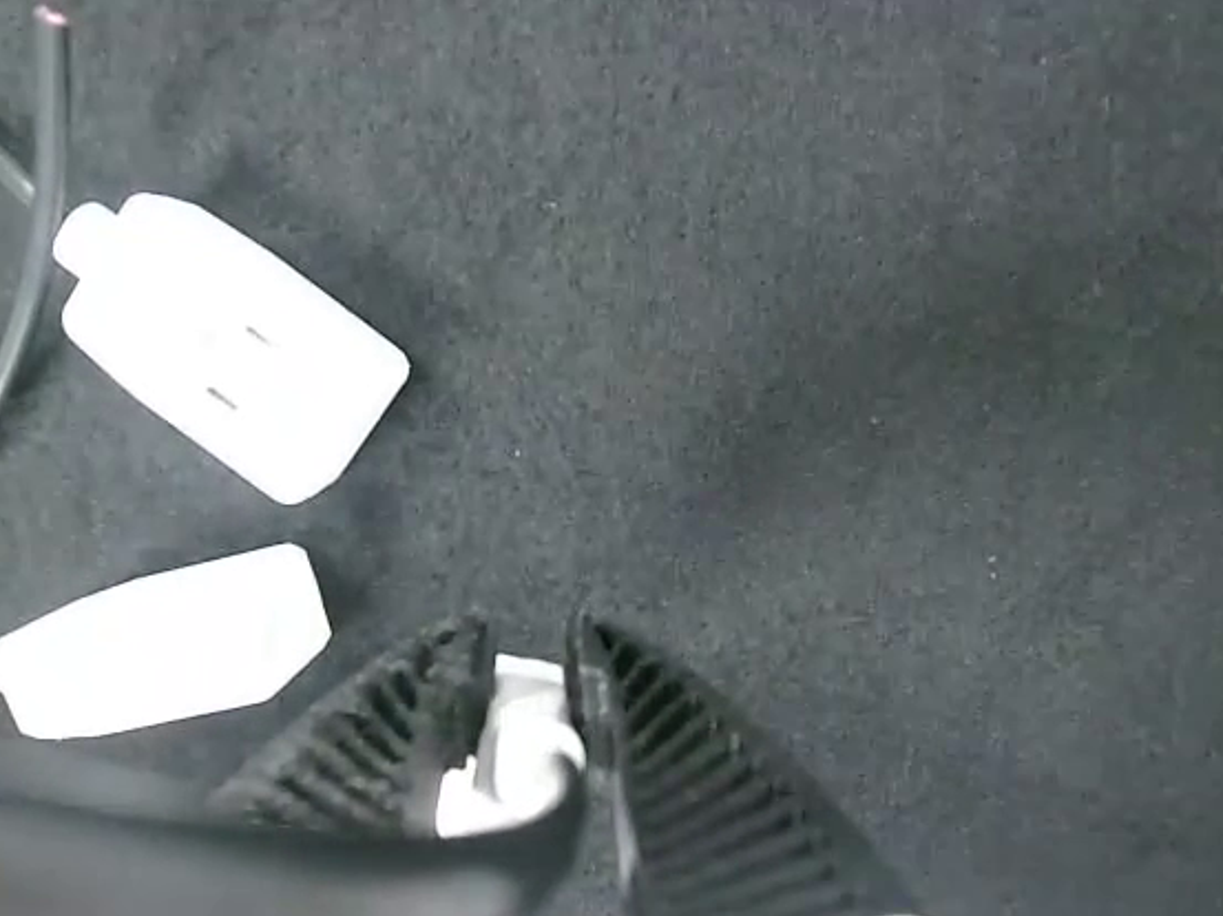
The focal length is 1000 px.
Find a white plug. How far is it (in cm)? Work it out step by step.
Location: (217, 337)
Edges: (64, 221), (361, 444)
Size in the image = √((361 − 64)² + (444 − 221)²) = 371 px
Actual size ≈ 6.1 cm
Distance from the camera = focal length × actual size / size in the image = 1000 × 6.1 / 371 = 16.4 cm
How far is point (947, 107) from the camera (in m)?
0.16
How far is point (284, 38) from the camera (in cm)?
16.9
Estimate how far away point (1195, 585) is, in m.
0.18
